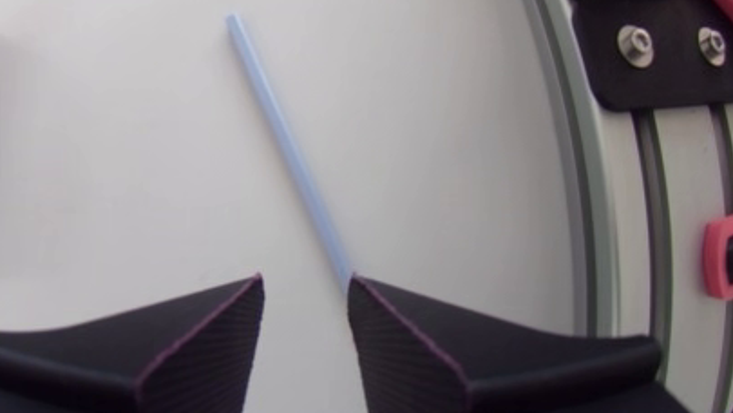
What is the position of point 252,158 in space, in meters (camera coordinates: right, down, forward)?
(-0.048, -0.020, 0.167)

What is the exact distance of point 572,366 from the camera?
42 millimetres

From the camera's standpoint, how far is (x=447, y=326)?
0.067m

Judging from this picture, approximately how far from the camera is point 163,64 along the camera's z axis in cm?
17.3

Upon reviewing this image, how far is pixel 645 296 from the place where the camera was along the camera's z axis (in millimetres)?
112

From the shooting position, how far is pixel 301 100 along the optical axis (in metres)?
0.165

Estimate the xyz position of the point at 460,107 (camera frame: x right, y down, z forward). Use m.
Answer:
(0.038, -0.039, 0.158)

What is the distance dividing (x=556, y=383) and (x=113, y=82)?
0.221 meters

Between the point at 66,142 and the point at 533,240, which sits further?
the point at 66,142

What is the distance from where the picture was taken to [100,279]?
0.572 feet

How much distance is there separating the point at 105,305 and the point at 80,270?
2.5cm

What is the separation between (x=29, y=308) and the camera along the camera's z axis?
0.593 ft

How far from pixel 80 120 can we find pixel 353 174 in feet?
0.501

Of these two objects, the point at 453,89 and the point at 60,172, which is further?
the point at 60,172

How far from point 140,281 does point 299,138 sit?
0.103m

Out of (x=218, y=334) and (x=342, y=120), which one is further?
(x=342, y=120)

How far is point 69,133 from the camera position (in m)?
0.179

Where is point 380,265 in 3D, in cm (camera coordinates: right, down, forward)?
(0.6, 2.3, 16.0)

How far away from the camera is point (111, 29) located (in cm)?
17.8

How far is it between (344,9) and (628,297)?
0.158 metres

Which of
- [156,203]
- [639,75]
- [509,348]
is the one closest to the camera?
[509,348]

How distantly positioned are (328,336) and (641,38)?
0.527ft

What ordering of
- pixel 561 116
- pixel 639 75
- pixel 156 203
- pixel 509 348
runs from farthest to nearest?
pixel 156 203 > pixel 561 116 > pixel 639 75 > pixel 509 348
